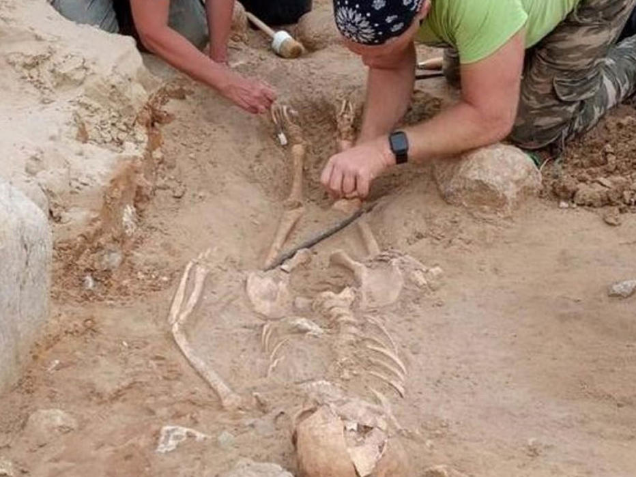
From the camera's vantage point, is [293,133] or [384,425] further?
[293,133]

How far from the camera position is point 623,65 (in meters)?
4.34

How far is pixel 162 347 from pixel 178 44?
1510mm

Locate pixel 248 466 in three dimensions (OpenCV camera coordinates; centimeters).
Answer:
(-14, 47, 231)

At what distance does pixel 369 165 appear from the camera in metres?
3.56

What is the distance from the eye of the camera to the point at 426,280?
339 centimetres

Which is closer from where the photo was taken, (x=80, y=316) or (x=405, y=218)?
(x=80, y=316)

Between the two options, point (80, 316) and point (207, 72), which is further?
point (207, 72)

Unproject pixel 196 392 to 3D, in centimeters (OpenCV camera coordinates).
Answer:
(-31, 39, 283)

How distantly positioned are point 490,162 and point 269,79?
1.31 meters

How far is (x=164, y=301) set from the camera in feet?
10.7

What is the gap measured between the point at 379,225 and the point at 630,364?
1.10 meters

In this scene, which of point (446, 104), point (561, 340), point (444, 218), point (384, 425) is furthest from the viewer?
point (446, 104)

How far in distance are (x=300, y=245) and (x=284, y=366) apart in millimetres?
877

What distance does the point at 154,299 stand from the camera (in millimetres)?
3276

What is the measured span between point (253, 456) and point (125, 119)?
1748 mm

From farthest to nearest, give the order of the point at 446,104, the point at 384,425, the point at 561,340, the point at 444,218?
1. the point at 446,104
2. the point at 444,218
3. the point at 561,340
4. the point at 384,425

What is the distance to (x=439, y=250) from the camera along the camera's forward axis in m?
3.59

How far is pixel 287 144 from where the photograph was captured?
4.29 metres

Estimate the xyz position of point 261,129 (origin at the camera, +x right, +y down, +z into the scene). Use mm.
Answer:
(-221, -424, 4331)

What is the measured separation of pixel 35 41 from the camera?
3.88 metres

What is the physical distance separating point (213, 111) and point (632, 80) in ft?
5.39

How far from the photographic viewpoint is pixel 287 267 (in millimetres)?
3539
